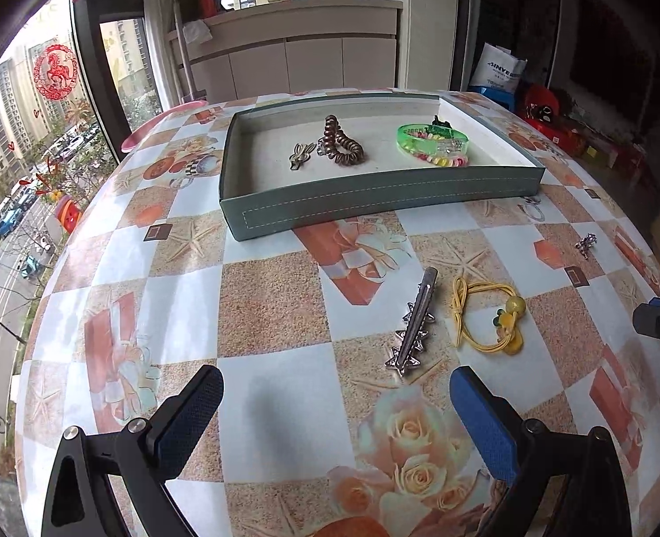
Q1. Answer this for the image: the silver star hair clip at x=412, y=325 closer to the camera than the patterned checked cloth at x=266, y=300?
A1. yes

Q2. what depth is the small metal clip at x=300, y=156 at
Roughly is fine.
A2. 25 centimeters

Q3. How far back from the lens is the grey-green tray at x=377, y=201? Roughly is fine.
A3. 19 centimeters

